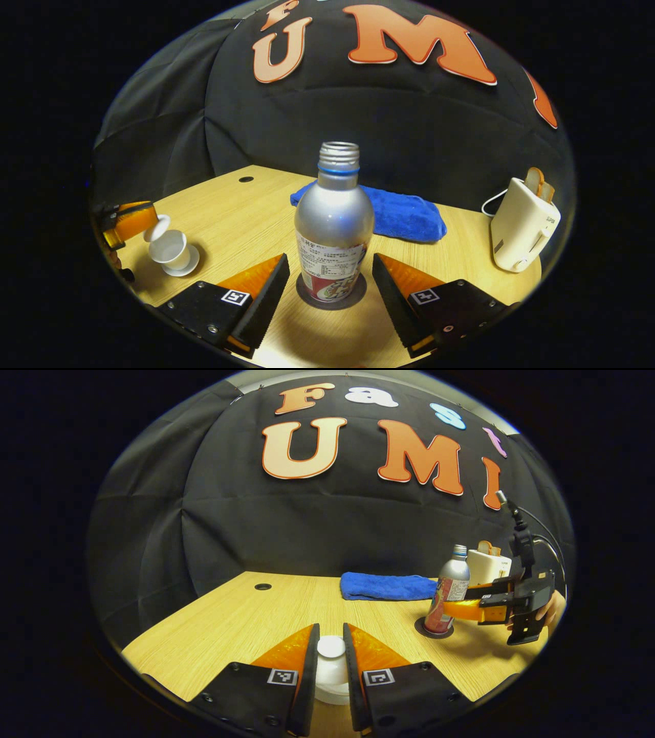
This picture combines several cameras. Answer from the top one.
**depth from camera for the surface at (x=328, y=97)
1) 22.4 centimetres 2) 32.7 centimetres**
2

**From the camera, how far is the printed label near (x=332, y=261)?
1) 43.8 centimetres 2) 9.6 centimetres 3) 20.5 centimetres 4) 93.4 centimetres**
2

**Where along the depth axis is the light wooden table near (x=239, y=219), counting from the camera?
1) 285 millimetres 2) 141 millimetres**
1

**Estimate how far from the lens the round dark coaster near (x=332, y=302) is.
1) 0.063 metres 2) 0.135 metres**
2

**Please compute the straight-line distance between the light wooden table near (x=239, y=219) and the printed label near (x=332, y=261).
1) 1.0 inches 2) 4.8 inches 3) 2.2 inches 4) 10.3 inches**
4

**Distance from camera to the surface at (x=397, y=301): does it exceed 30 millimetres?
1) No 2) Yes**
2

